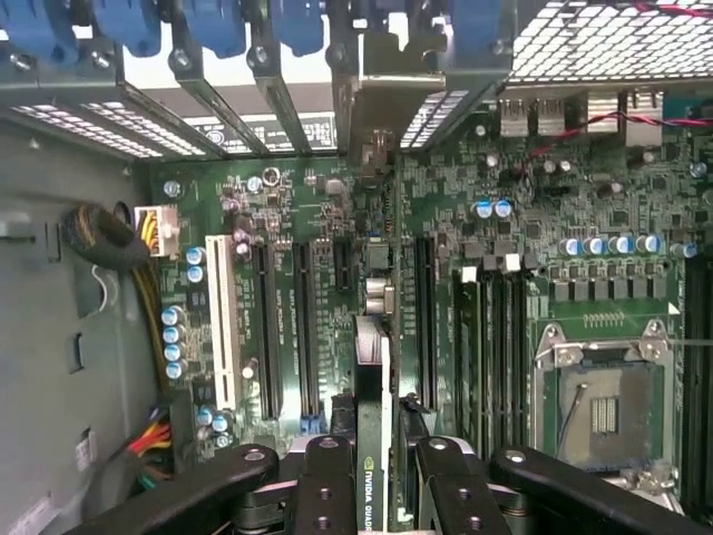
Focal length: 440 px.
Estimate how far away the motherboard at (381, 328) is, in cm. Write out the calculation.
Real span ≈ 27.4 cm
Edges: (166, 366), (685, 276)
Span in the image = √((685 − 166)² + (366 − 276)²) = 527 px
Distance from the camera = focal length × real span ÷ span in the image = 440 × 27.4 ÷ 527 = 22.9 cm
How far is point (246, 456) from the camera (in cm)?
9.8
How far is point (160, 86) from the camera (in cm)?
12.1
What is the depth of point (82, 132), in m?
0.154
